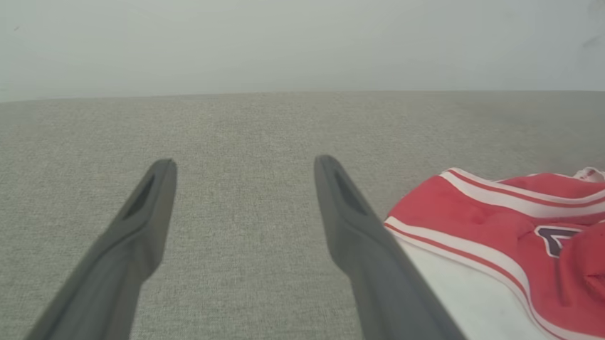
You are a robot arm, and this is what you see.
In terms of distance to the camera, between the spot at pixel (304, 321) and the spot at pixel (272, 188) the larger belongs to the spot at pixel (272, 188).
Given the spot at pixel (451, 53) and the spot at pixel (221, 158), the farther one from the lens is the spot at pixel (451, 53).
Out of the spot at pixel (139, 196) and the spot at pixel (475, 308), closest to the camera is the spot at pixel (139, 196).
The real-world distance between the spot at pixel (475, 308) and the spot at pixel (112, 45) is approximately 60 cm.
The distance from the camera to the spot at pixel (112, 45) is 54 cm.
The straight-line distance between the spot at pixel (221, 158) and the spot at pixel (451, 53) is 54 cm.
